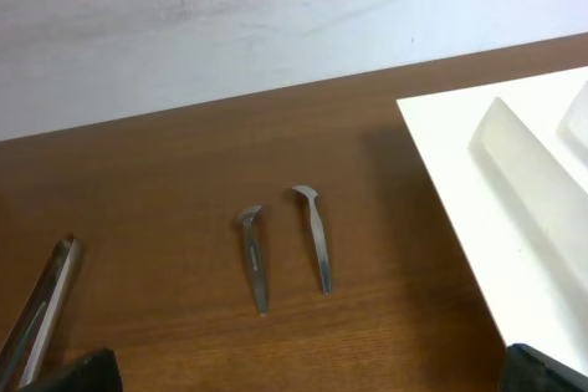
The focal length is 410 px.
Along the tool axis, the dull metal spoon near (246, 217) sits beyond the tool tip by 27 cm.
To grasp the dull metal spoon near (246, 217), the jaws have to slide left.
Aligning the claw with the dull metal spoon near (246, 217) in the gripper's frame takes 6 cm to the left and 9 cm down.
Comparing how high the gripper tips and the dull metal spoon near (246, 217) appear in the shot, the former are lower.
